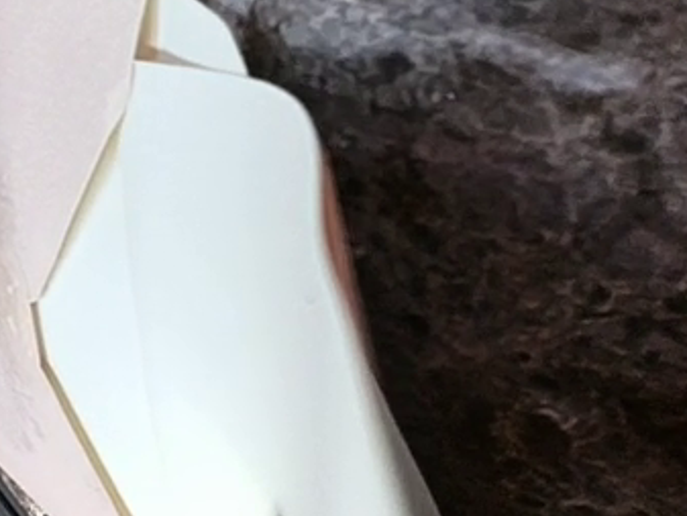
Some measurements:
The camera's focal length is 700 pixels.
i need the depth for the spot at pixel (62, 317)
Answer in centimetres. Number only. 13.7
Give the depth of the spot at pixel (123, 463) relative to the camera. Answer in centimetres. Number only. 14.1
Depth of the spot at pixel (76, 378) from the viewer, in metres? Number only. 0.142
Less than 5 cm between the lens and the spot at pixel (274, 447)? no
